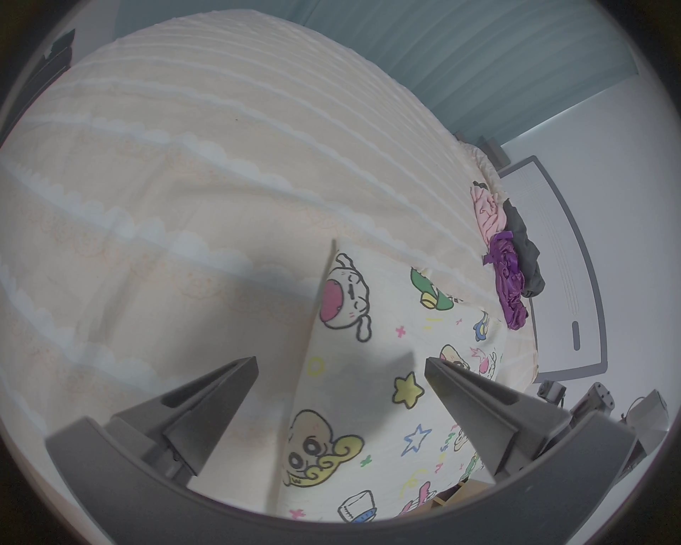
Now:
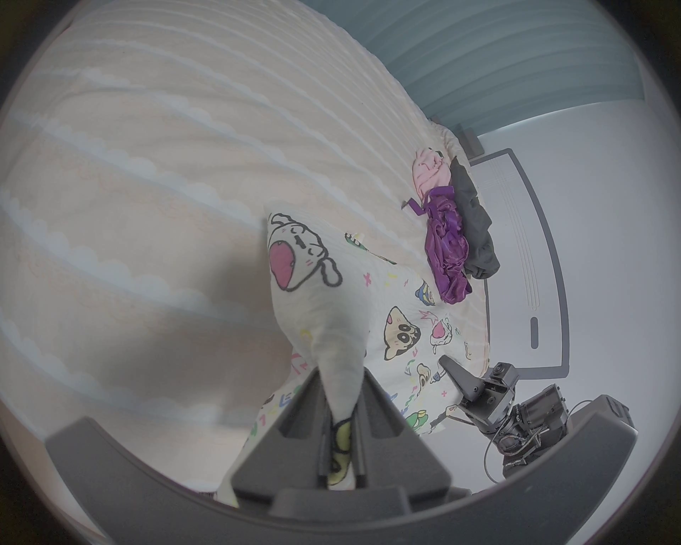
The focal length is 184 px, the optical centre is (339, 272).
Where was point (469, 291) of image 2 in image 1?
[527, 315]
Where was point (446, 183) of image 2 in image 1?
[503, 226]
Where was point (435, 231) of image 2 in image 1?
[502, 273]
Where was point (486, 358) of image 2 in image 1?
[535, 365]
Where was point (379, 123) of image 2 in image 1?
[450, 181]
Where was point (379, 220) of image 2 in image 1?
[477, 284]
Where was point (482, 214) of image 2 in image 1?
[532, 249]
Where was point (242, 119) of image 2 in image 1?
[408, 231]
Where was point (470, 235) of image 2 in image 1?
[525, 269]
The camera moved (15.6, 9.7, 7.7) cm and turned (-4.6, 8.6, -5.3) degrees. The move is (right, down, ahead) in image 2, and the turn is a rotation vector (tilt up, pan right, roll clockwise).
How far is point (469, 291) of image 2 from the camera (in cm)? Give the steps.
Match in image 1: (527, 315)
Lens distortion: too large to triangulate
Depth by eye ≈ 42.6 cm
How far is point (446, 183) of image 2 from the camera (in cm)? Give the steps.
Match in image 1: (503, 226)
Lens distortion: too large to triangulate
Depth by eye ≈ 39.8 cm
